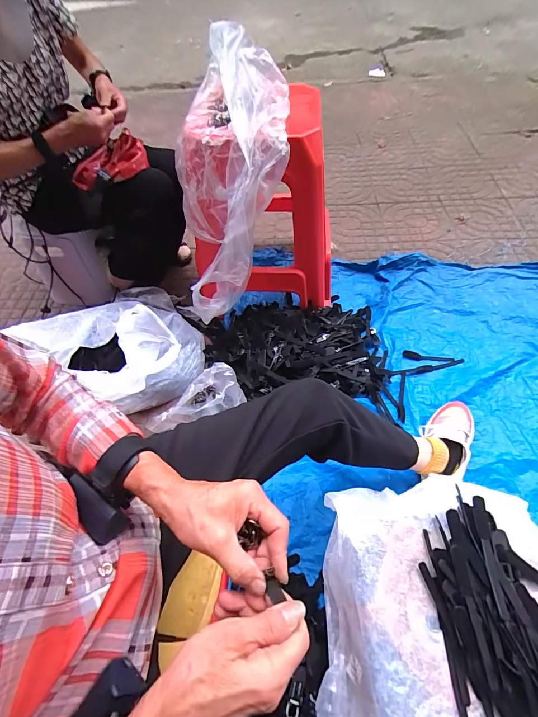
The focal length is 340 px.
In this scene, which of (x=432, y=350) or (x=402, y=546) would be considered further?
(x=432, y=350)

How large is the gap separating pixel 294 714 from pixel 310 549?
10.19 inches

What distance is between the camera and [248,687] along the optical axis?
0.711 feet

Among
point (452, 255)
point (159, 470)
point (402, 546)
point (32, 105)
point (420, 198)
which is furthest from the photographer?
point (420, 198)

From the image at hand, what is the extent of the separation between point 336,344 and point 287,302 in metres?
0.301

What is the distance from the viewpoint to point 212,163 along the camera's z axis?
747 millimetres

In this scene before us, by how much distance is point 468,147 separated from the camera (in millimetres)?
1717

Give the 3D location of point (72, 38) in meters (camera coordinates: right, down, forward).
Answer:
(-0.492, -0.801, 0.854)

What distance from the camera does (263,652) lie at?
236 mm

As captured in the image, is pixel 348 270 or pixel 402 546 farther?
pixel 348 270

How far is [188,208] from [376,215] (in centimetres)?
89.2

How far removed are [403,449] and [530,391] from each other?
51.6cm

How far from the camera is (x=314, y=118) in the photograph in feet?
2.307

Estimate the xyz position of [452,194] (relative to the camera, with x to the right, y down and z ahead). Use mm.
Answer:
(799, -714, 1483)

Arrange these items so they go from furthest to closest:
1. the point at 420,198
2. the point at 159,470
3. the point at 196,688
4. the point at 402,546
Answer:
the point at 420,198
the point at 402,546
the point at 159,470
the point at 196,688

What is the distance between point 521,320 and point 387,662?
39.80 inches

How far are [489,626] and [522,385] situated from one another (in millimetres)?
694

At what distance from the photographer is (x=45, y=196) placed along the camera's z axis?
0.927 m

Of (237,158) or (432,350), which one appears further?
(432,350)

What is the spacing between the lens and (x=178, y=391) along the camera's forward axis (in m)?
0.901

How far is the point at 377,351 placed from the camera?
0.984 metres

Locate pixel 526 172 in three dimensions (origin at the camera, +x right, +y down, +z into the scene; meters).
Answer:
(1.168, -0.843, 1.546)

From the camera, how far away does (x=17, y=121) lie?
2.605ft
